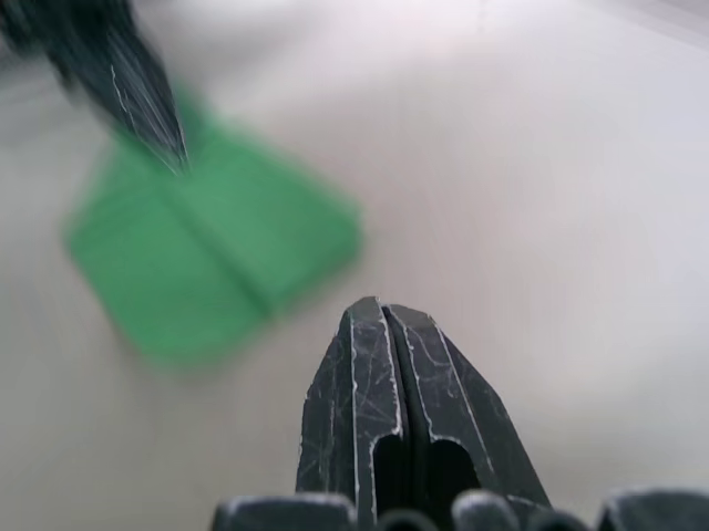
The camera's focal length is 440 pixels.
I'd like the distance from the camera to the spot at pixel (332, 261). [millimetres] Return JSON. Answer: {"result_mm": 122}
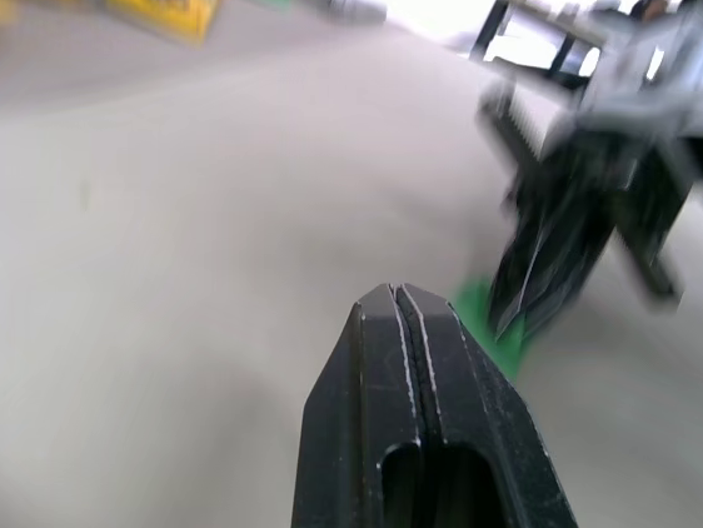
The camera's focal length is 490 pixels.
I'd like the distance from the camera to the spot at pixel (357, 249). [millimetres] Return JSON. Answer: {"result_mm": 210}
